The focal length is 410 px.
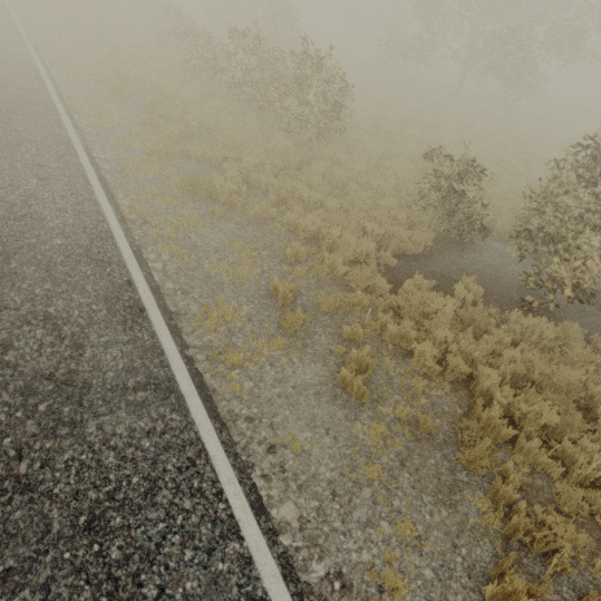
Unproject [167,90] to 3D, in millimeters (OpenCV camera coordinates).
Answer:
(-4707, -7602, 15039)

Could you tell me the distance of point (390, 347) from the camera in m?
6.82

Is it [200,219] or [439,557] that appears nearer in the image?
[439,557]

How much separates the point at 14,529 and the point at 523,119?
31.9 meters

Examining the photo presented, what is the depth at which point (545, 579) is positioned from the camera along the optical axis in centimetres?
435

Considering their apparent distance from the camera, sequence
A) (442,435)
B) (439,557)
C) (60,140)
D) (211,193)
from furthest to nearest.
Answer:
(60,140)
(211,193)
(442,435)
(439,557)

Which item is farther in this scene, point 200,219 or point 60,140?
point 60,140

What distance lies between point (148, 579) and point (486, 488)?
386cm

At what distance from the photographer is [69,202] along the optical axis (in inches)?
323

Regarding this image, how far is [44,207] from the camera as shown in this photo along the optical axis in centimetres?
790

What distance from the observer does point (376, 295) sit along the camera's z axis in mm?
8166

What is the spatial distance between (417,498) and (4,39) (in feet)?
67.2

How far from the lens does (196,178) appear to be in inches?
402

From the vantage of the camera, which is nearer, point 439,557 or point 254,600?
point 254,600

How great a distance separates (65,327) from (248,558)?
3.74 metres

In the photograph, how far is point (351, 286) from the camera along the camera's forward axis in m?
8.17

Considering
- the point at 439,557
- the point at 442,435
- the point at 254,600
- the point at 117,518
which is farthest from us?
the point at 442,435

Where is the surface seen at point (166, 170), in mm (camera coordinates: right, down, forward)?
(-3281, -3265, 10519)

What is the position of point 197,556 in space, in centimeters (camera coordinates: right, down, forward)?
(-91, 231, 402)

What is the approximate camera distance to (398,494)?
4.94 m

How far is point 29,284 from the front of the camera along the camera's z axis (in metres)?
6.30

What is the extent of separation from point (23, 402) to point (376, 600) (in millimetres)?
4172

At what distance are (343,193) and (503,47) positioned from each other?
20.2 meters
